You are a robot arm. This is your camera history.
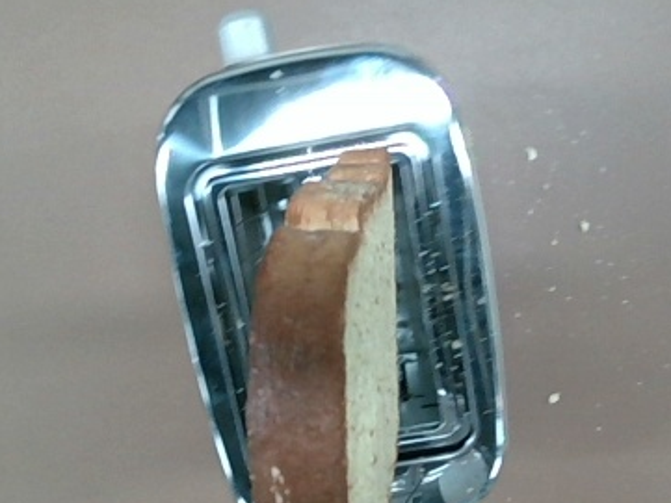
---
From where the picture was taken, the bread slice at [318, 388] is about 12 cm away.
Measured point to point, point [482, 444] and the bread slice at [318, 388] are 26 cm apart.
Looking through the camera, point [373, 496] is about 15 cm away.
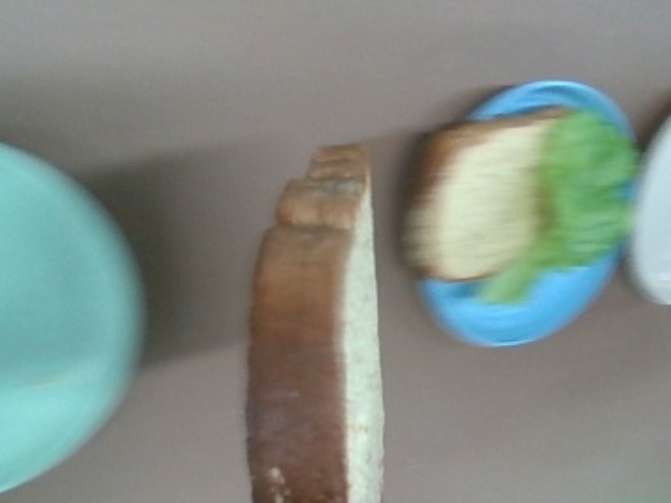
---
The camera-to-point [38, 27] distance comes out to 37 cm.
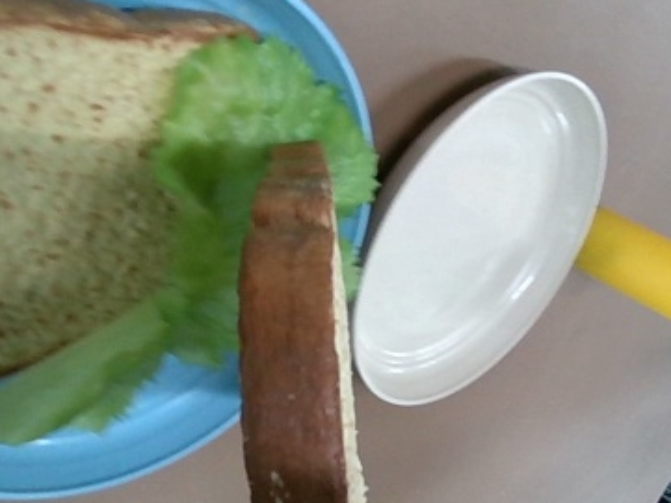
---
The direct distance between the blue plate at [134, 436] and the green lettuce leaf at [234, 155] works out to 14 cm.
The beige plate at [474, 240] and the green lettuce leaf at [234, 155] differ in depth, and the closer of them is the green lettuce leaf.
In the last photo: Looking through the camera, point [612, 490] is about 102 cm away.
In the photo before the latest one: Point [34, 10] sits 37 cm from the camera.
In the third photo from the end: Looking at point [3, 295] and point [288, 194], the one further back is point [3, 295].
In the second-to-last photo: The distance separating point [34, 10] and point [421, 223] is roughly 25 cm.
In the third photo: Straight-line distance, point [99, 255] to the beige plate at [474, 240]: 27 cm.
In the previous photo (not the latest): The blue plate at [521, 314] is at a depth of 54 cm.
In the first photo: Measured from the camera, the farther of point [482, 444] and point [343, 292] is point [482, 444].
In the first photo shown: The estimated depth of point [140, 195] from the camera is 53 cm.
